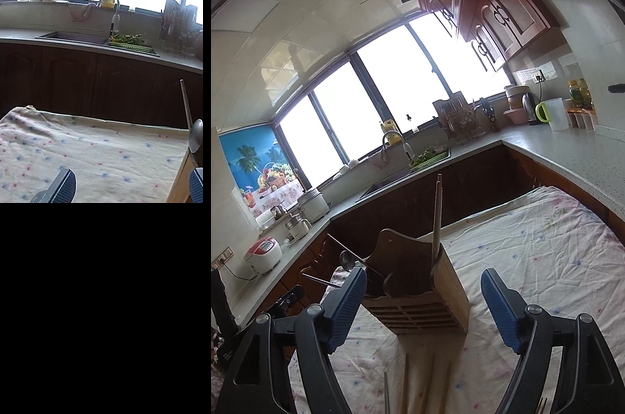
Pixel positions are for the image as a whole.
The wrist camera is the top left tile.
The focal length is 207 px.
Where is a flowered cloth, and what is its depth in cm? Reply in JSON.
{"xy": [80, 159], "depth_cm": 38.4}
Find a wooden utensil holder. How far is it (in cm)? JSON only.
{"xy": [182, 199], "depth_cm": 22.0}
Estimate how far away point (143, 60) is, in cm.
117.6
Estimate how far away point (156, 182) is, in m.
0.368
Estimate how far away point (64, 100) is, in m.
1.292
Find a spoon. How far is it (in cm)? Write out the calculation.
Pixel: (196, 136)
Edge pixels: (193, 154), (198, 119)
Size in pixels = √((198 - 193)² + (154 - 119)²) = 35 px
Physical size ≈ 3.8 cm
Distance from the camera = focal length · physical size / size in pixels = 207 · 3.8 / 35 = 22.5 cm
